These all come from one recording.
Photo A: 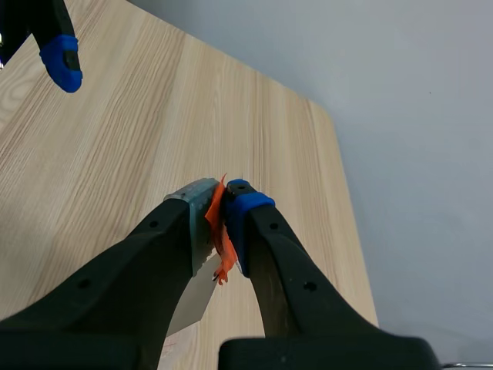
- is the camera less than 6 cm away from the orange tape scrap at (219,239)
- No
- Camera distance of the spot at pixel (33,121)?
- 35.4 cm
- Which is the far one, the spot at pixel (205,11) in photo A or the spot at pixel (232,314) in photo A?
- The spot at pixel (205,11) in photo A
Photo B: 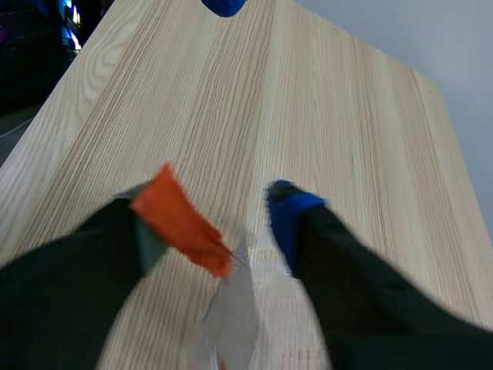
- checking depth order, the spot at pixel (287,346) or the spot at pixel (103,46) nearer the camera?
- The spot at pixel (287,346)
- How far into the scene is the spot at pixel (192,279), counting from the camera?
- 24.6 cm
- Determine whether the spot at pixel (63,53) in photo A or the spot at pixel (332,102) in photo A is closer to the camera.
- The spot at pixel (63,53) in photo A
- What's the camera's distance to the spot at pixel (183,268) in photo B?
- 24.7 cm
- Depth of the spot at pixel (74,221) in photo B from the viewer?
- 23.1 cm
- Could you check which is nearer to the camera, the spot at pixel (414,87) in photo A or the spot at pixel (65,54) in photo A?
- The spot at pixel (65,54) in photo A
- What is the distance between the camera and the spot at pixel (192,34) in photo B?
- 38.7 cm
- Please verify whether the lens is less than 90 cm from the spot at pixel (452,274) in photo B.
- Yes
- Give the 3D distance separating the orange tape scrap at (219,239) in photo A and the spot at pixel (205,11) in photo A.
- 82.6 cm
